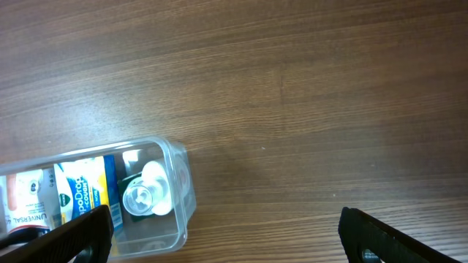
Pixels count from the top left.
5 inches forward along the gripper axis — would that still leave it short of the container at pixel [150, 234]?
Yes
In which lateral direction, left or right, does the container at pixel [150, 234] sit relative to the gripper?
Left
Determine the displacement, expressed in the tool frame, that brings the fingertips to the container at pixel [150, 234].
5.0 inches to the left, 9.0 inches down, 7.6 inches forward
